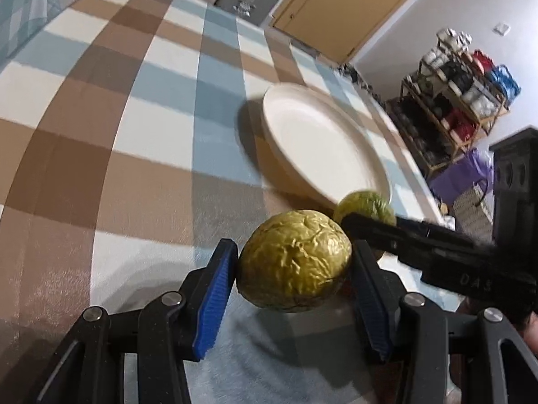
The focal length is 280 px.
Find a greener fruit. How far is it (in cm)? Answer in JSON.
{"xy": [296, 258], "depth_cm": 9.4}
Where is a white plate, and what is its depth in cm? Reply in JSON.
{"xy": [316, 142], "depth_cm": 33.7}
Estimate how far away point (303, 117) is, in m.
0.352
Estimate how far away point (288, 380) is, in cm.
13.9
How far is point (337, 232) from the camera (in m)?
0.107
